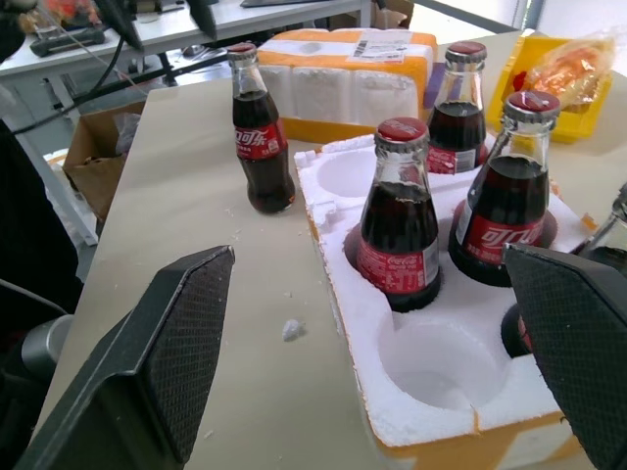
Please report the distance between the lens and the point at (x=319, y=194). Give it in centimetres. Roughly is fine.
~32 centimeters
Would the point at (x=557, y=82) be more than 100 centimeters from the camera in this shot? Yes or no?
No
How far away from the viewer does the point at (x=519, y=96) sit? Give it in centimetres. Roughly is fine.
~21 centimeters
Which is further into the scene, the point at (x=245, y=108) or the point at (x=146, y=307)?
The point at (x=245, y=108)
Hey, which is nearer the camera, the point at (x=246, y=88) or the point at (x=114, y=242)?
The point at (x=246, y=88)
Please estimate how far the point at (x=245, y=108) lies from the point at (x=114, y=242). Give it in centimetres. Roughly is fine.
~22 centimeters
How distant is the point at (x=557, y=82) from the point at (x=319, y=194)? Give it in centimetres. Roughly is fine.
~39 centimeters
